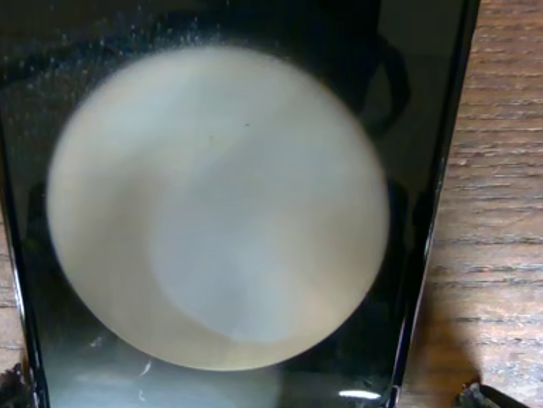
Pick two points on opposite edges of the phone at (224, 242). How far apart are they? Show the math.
Real size ≈ 7.8 cm
Opposite edges: (9, 242), (429, 242)
Apparent size = 429 − 9 = 420 px
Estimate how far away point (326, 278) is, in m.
0.09
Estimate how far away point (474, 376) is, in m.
0.10
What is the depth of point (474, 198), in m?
0.08
